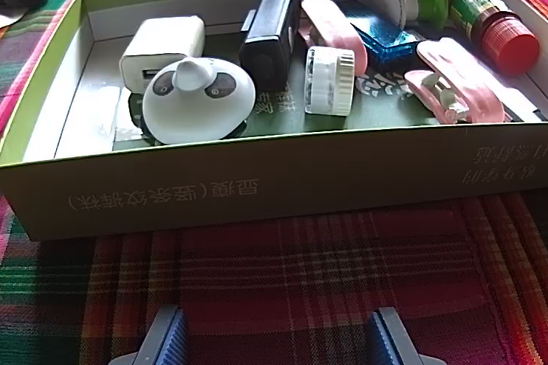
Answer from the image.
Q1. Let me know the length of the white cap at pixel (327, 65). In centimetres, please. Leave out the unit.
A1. 2.7

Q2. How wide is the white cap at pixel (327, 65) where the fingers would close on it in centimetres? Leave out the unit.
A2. 1.9

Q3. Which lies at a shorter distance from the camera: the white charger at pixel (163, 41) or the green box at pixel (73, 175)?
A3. green box

